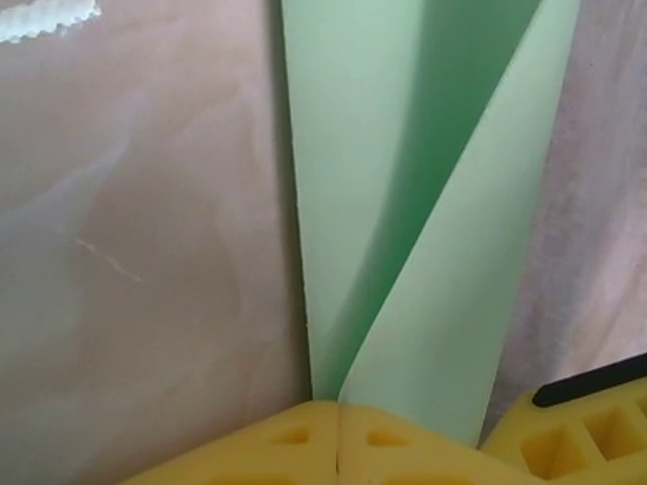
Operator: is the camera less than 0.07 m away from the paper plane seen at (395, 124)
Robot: no
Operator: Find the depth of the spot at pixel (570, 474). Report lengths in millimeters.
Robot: 103 mm
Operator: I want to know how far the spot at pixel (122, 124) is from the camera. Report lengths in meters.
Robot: 0.068 m
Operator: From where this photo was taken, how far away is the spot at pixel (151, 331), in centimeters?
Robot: 7.6 cm
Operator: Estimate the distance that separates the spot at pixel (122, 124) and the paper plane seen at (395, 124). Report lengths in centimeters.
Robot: 4.3 cm
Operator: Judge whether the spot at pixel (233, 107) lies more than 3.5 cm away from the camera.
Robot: yes
